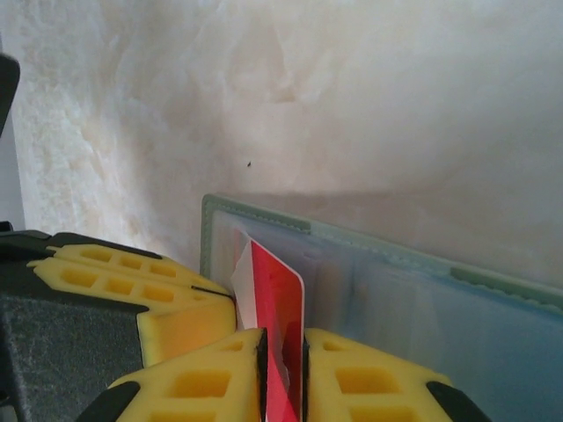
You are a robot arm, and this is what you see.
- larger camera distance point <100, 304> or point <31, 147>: Point <31, 147>
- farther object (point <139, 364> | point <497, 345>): Point <139, 364>
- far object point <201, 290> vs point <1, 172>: Point <1, 172>
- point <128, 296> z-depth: 106 mm
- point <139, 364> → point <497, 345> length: 92 mm
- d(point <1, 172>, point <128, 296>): 529 mm
